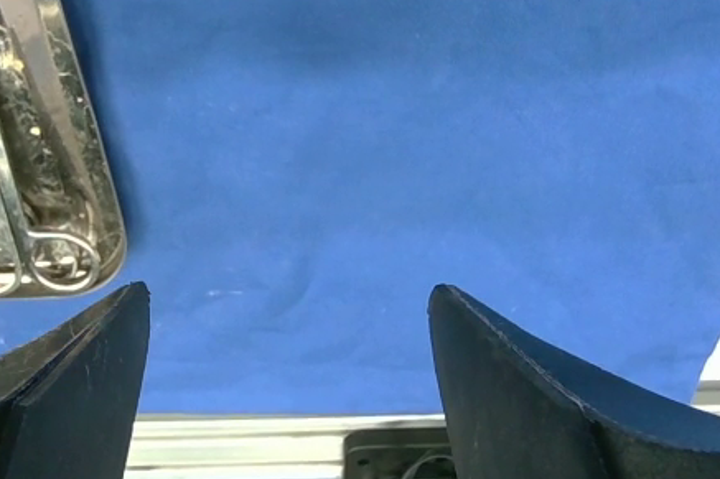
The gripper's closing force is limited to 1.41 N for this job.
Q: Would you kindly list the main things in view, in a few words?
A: Blue cloth, metal tray, scissor-like handles, dark gripper fingers
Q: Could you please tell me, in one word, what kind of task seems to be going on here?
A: Manipulation
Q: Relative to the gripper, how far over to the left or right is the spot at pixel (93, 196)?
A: 6.7 centimetres to the left.
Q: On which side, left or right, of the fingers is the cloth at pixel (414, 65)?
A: Right.
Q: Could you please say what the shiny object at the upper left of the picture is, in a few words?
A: A metal tray
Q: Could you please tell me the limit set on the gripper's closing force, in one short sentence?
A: The gripper's closing force is limited to 1.41 N.
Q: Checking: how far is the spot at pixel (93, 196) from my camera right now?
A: 21.9 centimetres.
